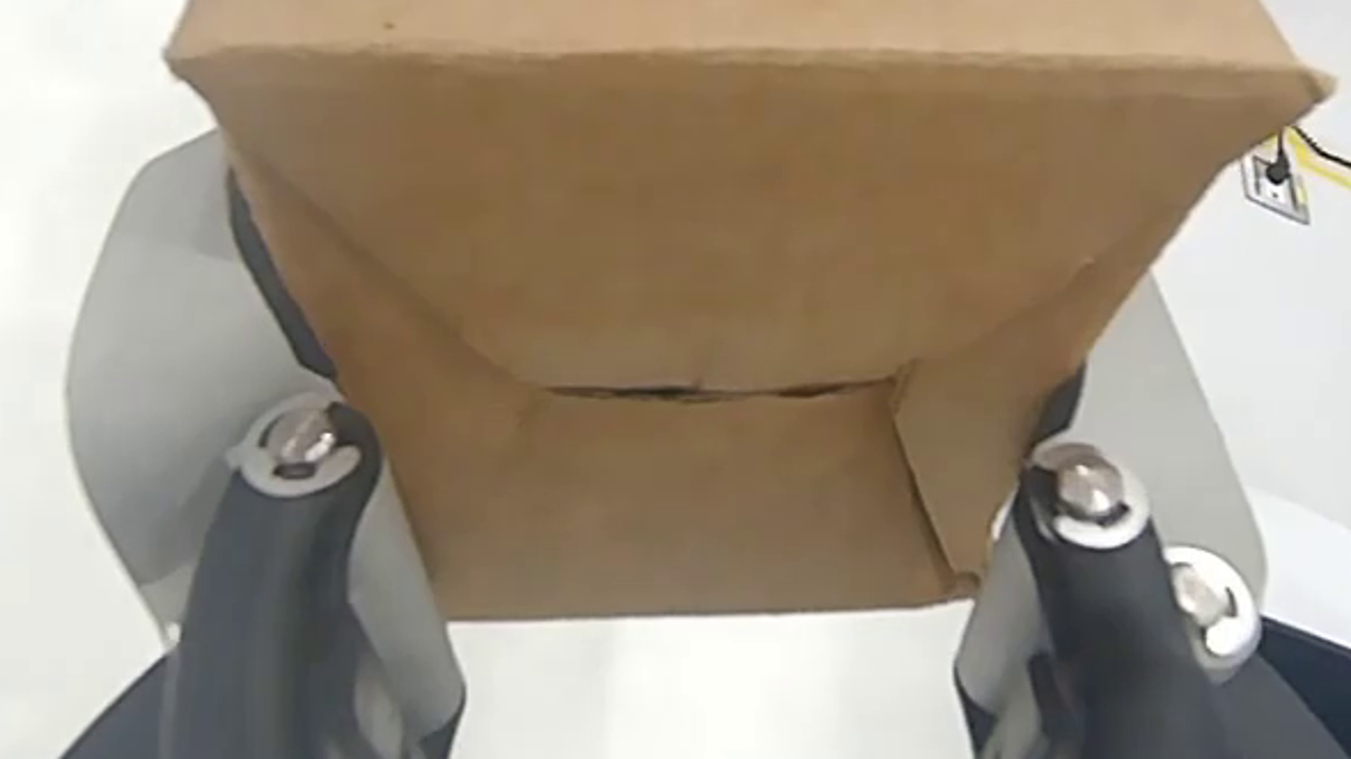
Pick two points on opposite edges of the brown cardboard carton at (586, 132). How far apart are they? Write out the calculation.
Real size ≈ 6.6 cm
Opposite edges: (224, 126), (1254, 144)
Size in the image = √((1254 - 224)² + (144 - 126)²) = 1030 px
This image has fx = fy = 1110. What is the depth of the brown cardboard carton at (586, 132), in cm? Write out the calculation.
Distance from the camera = focal length · real size / size in the image = 1110 · 6.6 / 1030 = 7.1 cm
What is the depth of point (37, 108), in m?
0.405
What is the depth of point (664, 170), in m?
0.073
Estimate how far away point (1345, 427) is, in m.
1.482
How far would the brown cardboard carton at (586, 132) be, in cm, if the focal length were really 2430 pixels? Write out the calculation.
Distance from the camera = focal length · real size / size in the image = 2430 · 6.6 / 1030 = 15.6 cm
